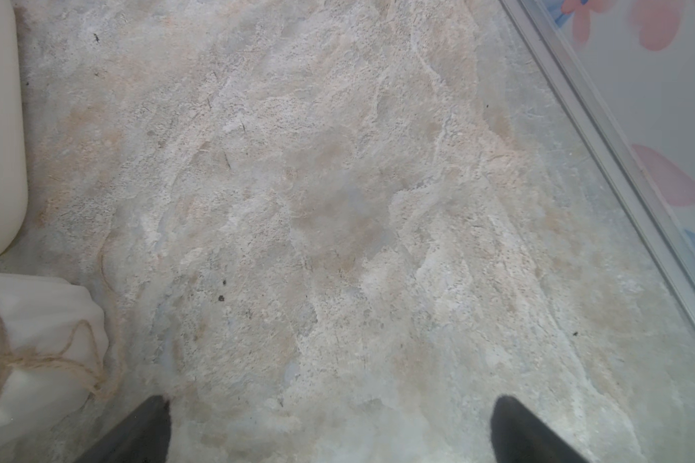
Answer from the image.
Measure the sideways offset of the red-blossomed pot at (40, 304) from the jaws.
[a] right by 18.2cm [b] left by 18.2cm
b
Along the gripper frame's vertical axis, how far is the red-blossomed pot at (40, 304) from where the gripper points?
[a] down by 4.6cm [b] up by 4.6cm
a
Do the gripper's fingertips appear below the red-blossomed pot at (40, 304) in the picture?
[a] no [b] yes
b
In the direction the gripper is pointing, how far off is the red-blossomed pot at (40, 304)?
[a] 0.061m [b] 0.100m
b
